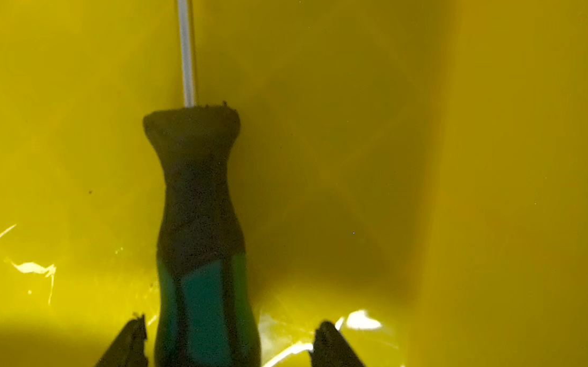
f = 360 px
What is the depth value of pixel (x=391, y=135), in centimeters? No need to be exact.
roughly 11cm
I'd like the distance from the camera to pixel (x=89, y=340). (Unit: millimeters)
roughly 126mm
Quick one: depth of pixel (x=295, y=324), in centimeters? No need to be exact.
roughly 13cm
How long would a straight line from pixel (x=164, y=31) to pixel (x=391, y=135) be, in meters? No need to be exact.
roughly 0.07m
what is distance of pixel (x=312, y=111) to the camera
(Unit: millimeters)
roughly 109mm
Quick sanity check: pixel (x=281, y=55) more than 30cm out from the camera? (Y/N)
N
